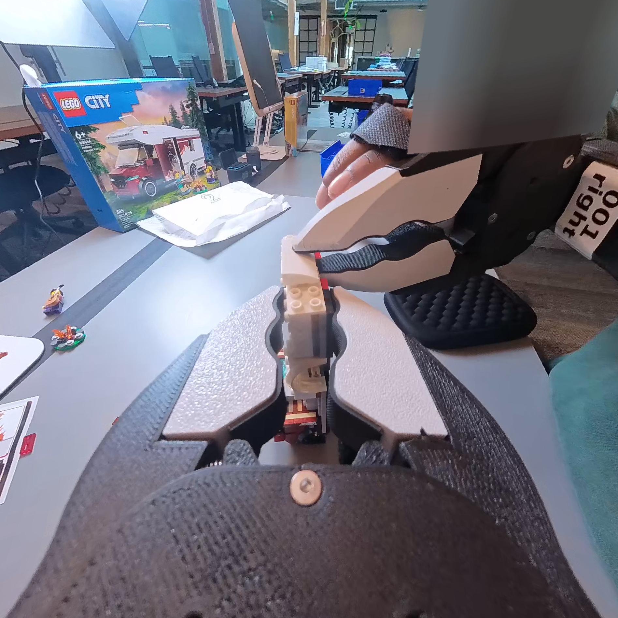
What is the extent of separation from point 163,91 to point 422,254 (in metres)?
0.611

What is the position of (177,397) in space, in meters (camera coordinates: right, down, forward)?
(-0.036, 0.024, 0.071)

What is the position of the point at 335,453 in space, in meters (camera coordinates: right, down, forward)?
(0.024, 0.127, 0.233)

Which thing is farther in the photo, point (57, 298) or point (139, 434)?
point (57, 298)

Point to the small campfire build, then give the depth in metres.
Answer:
(67,337), 0.312 metres

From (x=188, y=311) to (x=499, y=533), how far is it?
375 mm

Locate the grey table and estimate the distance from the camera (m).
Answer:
[157,300], 0.378 m

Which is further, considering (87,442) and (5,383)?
(5,383)

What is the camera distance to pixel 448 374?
8.0cm

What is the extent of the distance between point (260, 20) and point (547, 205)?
127.8 centimetres

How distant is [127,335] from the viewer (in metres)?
0.328

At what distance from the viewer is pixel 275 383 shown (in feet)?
0.249

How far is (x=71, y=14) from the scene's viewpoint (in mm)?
438

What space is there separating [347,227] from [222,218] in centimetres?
44.1

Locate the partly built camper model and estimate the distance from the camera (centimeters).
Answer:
[308,337], 11.6 centimeters

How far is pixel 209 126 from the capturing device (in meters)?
3.363

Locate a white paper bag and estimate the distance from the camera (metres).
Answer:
(215, 215), 0.502 metres

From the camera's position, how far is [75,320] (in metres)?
0.345

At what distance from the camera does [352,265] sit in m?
0.134

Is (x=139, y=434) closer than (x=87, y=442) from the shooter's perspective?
Yes

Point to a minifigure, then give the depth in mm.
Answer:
[54,300], 346 mm

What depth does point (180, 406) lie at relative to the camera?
69 millimetres
